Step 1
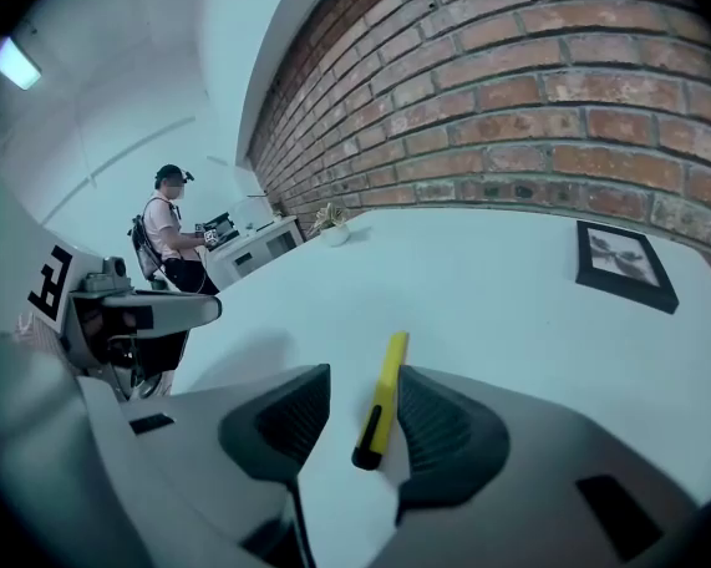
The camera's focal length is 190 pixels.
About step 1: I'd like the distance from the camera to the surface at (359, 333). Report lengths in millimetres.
176mm.

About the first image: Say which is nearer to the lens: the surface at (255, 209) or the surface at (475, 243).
The surface at (475, 243).

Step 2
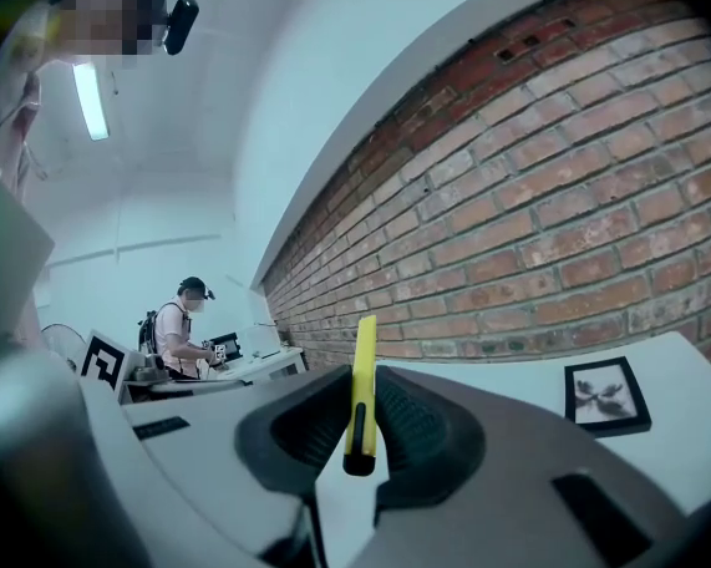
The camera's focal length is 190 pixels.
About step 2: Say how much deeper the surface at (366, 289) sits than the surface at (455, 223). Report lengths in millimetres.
274mm.

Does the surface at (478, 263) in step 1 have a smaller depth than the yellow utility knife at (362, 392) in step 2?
No.

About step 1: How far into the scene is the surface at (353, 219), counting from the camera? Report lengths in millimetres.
565mm.

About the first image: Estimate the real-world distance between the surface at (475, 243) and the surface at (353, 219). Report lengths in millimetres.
406mm.

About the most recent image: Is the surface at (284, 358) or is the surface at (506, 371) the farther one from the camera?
The surface at (284, 358).

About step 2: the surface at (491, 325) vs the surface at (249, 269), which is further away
The surface at (249, 269).

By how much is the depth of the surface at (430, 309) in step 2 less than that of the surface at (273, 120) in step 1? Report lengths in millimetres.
304mm.

